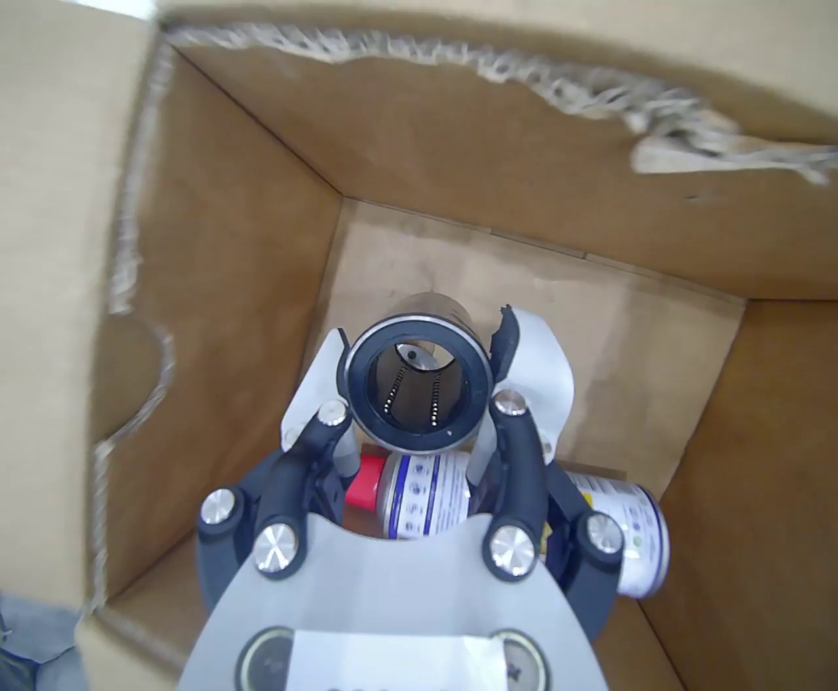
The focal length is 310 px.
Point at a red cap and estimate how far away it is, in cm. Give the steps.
Position in the image: (362, 493)
Endpoints: (359, 507), (370, 455)
Size in the image = sqrt((370 - 359)**2 + (507 - 455)**2) = 53 px
Actual size ~ 3.3 cm
Distance from the camera = focal length * actual size / size in the image = 310 * 3.3 / 53 = 19.3 cm
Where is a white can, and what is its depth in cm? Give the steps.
Position in the image: (626, 502)
Endpoints: (608, 480), (656, 589)
Size in the image = sqrt((656 - 608)**2 + (589 - 480)**2) = 119 px
Actual size ~ 6.1 cm
Distance from the camera = focal length * actual size / size in the image = 310 * 6.1 / 119 = 15.9 cm
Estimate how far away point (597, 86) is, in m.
0.07
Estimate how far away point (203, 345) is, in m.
0.14
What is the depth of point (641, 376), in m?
0.21
